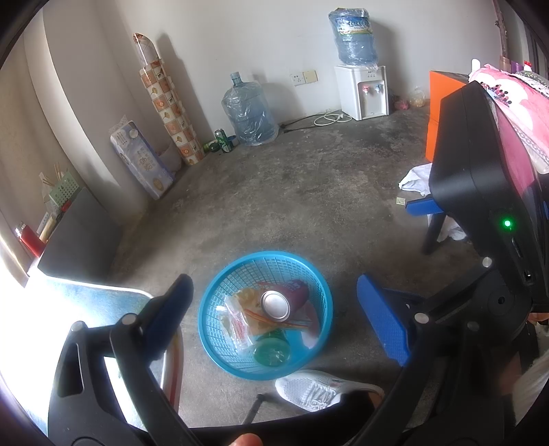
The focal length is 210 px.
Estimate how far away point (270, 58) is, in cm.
104.1
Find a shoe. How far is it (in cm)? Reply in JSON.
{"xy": [313, 390], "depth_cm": 32.0}
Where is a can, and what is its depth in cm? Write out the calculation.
Pixel: (281, 301)
Edges: (271, 284), (297, 310)
Apparent span = sqrt((297 - 271)^2 + (310 - 284)^2) = 37 px
Real span ≈ 6.4 cm
Distance from the camera = focal length * real span / apparent span = 210 * 6.4 / 37 = 36.3 cm
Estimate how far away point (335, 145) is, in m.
0.994
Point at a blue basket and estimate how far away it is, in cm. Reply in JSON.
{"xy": [273, 267], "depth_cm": 42.3}
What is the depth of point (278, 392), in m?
0.364
